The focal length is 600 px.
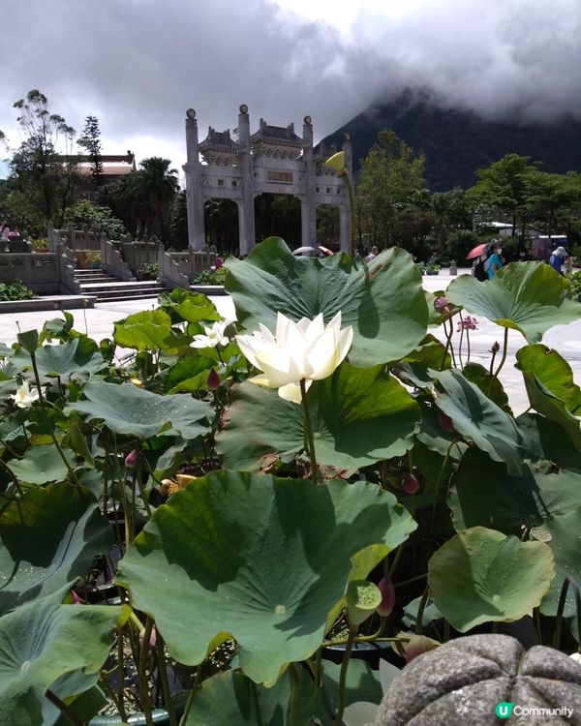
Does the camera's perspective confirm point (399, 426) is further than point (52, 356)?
No

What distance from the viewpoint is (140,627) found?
0.77 metres

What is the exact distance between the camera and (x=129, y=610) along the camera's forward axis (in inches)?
23.1

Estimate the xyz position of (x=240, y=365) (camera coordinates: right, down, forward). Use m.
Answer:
(-0.14, 0.01, 1.73)

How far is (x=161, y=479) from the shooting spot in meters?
1.17

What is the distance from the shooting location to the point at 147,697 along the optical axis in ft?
2.34

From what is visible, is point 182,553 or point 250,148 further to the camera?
point 250,148

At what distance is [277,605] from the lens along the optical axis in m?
0.66

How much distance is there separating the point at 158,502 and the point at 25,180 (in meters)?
35.3

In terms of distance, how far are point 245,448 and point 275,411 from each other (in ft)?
0.27

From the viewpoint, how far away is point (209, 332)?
174 cm

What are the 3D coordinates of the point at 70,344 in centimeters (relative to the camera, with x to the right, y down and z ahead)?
(-64, -5, 172)

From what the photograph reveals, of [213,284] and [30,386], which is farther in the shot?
[213,284]

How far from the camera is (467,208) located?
35.9 m

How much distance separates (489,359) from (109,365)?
14.6ft

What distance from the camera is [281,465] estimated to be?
1.13 meters

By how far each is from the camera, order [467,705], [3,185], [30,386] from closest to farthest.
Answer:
[467,705]
[30,386]
[3,185]

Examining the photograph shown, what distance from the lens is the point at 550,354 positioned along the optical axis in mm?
1248

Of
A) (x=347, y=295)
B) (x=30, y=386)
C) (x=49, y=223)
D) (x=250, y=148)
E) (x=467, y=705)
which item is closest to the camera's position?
(x=467, y=705)

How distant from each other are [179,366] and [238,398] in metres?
0.65

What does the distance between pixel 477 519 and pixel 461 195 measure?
39.9 meters

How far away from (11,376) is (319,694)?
158 cm

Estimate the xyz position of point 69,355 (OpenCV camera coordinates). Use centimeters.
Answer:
(-63, -2, 171)
